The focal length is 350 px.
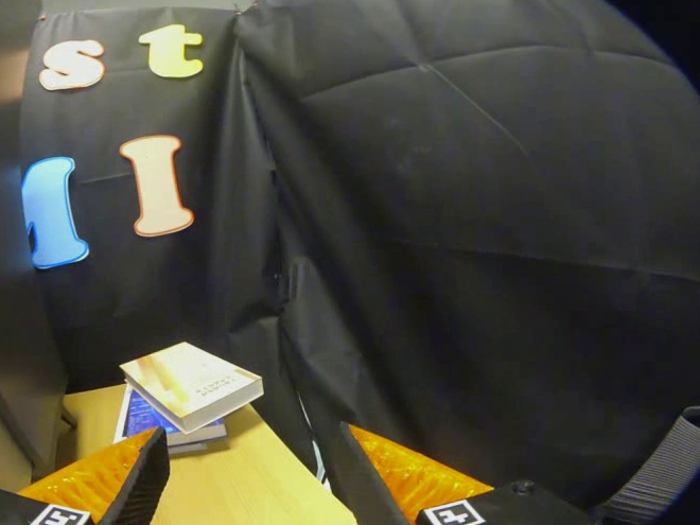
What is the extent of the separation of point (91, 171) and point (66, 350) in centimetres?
50.8

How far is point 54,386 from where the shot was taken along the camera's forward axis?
0.346 meters

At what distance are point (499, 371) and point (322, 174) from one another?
1.907 ft

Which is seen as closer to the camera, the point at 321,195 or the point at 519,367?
the point at 519,367

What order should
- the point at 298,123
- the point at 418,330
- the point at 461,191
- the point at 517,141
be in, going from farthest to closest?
1. the point at 298,123
2. the point at 418,330
3. the point at 461,191
4. the point at 517,141

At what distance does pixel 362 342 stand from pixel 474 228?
1.391 ft

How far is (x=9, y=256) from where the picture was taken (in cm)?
28.1

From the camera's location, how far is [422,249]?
0.600 meters

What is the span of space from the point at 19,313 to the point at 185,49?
3.181 feet

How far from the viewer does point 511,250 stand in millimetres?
486

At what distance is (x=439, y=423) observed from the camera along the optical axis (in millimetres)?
619

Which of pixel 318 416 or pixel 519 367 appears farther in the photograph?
pixel 318 416

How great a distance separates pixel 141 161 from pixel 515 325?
35.37 inches

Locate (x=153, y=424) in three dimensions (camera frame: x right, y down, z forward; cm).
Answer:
(-29.3, 29.1, 40.6)

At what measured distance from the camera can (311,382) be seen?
0.870 metres

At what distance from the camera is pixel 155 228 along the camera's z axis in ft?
2.411

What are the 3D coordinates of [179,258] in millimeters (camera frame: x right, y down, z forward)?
(-431, -18, 788)

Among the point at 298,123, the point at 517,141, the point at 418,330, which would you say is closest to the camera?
the point at 517,141

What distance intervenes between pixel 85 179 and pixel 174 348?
50.9 centimetres

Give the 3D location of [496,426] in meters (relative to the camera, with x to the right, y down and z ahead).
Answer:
(0.299, 0.322, 0.522)

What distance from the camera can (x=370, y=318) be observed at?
0.741 metres

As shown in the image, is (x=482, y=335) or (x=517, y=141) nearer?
(x=517, y=141)

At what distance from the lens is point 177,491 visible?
0.326 m
